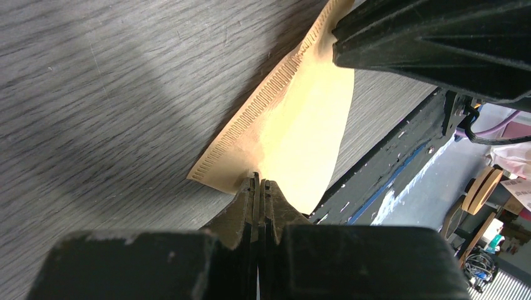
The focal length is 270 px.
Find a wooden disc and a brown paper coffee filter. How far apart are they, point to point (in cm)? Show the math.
Wooden disc: at (491, 182), depth ≈ 59.9 cm
Brown paper coffee filter: at (277, 140), depth ≈ 15.0 cm
Gap in the image plane ≈ 50.5 cm
Depth gap = 59.9 - 15.0 = 44.9 cm
Distance = sqrt(gap in the image plane^2 + depth gap^2) = sqrt(50.5^2 + 44.9^2) = 67.6 cm
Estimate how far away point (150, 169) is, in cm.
11.1
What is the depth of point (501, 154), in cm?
62.3
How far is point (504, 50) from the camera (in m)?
0.099
